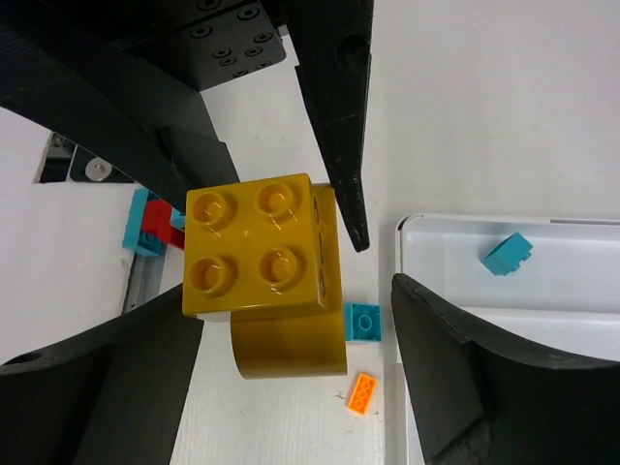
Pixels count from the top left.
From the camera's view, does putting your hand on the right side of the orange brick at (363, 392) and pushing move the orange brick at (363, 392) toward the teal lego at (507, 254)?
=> no
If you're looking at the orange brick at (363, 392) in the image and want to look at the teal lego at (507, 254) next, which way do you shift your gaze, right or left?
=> right
